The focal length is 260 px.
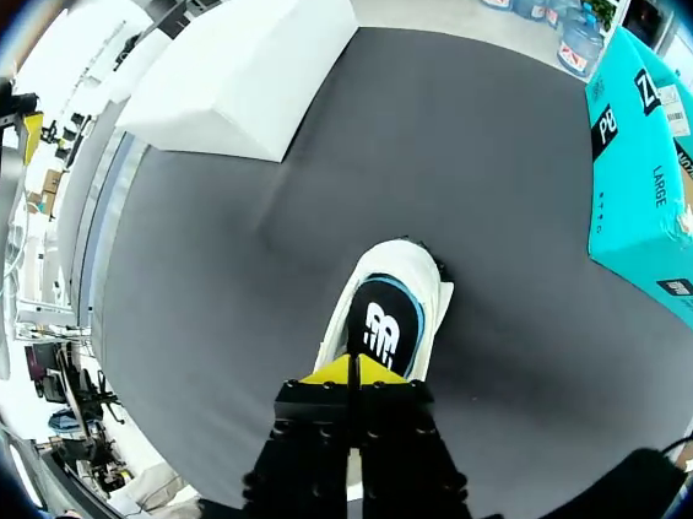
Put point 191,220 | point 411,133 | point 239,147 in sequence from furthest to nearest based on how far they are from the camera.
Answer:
point 191,220, point 239,147, point 411,133

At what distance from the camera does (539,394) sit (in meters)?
0.193

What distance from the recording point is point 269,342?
29.0 cm

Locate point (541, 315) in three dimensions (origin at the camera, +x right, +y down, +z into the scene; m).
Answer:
(0.201, 0.058, 0.206)

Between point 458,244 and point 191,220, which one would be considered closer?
point 458,244

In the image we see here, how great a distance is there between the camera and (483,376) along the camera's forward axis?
21.7 centimetres

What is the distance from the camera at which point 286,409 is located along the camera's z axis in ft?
0.225

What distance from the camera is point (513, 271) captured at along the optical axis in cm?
22.2

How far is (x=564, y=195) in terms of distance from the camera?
0.209m

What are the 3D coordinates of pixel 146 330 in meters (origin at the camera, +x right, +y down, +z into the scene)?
(-0.390, 0.136, 0.376)

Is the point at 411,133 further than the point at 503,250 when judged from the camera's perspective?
Yes

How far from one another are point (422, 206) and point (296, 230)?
0.145m

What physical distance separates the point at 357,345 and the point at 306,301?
11.7 centimetres

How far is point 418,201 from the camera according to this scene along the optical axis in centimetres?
25.9

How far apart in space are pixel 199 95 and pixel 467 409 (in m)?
0.429

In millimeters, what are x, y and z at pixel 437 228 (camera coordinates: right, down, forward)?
(92, -31, 250)

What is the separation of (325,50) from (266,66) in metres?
0.132

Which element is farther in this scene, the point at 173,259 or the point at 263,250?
the point at 173,259

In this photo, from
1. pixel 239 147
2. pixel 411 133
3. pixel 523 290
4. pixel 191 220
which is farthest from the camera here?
pixel 191 220

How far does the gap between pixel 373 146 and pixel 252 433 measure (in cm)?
41.0

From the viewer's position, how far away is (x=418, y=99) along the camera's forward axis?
272 millimetres

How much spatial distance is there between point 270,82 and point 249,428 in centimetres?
43.8

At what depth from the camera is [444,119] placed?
0.260 m
